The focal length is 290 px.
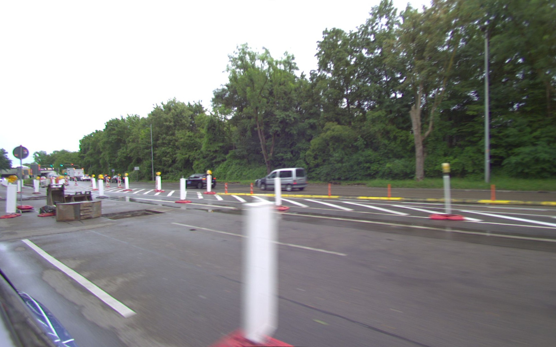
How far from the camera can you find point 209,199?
1675cm

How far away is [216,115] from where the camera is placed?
44575 millimetres

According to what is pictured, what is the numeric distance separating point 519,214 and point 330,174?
18.4m

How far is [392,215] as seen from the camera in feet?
30.2

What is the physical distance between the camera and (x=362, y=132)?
28269mm

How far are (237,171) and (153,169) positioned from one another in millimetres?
23376

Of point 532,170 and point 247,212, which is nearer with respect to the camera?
point 247,212

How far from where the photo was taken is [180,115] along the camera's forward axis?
52.9m

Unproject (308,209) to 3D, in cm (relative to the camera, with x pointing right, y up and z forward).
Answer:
(136, -141, 1138)

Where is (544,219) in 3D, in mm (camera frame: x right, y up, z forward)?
(7239, -1215, 7715)

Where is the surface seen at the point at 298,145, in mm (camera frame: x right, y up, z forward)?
(2670, 2848, 30645)

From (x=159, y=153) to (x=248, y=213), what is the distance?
4295 cm

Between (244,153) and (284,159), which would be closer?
(284,159)

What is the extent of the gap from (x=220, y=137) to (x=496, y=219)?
4018cm

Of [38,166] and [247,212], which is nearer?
[247,212]

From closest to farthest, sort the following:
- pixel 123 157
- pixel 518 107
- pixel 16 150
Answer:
pixel 16 150 → pixel 518 107 → pixel 123 157

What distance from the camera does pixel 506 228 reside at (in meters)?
6.98

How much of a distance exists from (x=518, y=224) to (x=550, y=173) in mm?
15346

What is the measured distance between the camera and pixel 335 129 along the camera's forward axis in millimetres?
25319

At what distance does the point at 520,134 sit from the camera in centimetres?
1885

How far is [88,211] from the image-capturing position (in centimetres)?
1045

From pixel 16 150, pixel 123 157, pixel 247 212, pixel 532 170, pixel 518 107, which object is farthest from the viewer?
pixel 123 157

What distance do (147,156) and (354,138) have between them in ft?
137
